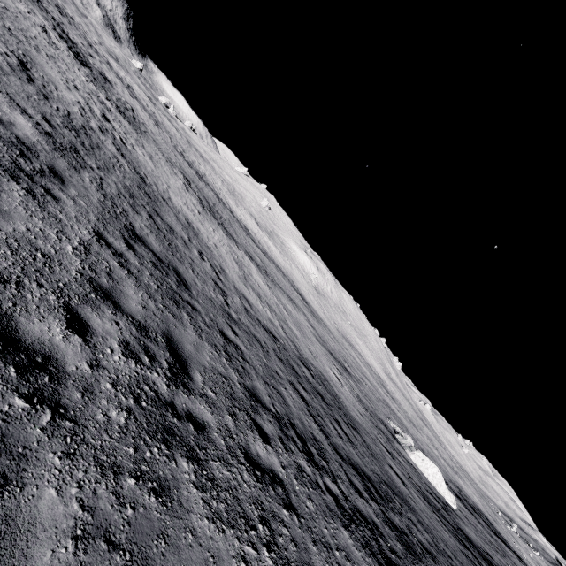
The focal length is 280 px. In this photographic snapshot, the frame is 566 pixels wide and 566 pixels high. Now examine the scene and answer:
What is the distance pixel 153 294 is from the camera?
263 inches

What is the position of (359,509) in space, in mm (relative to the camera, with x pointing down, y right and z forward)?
(5674, 1913, 7078)

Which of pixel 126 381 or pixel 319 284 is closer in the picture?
pixel 126 381

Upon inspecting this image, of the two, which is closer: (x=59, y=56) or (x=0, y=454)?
(x=0, y=454)

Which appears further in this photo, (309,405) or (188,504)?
(309,405)

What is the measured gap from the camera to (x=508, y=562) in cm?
2297

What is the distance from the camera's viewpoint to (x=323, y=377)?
55.5ft

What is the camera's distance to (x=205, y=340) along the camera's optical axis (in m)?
7.20

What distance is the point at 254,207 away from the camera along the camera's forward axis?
7288 centimetres

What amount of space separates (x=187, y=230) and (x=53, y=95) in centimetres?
733

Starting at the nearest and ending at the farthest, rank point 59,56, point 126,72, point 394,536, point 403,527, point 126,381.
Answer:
1. point 126,381
2. point 394,536
3. point 403,527
4. point 59,56
5. point 126,72

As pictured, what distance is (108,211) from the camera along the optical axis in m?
8.23

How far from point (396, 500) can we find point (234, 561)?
32.3 feet

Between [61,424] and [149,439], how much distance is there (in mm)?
1063

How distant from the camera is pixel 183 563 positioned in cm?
271

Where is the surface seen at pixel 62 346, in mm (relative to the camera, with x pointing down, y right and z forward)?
(795, -2775, 3559)

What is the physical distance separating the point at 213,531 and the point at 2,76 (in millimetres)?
13384

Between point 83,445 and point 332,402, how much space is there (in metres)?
12.8

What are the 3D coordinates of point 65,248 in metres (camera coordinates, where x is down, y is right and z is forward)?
(-0.62, -3.95, 5.15)

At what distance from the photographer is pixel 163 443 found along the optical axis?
3.66 meters

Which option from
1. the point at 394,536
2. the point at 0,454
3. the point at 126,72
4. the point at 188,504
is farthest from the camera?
the point at 126,72

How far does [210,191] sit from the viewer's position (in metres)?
37.2

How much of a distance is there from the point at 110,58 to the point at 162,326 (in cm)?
6428
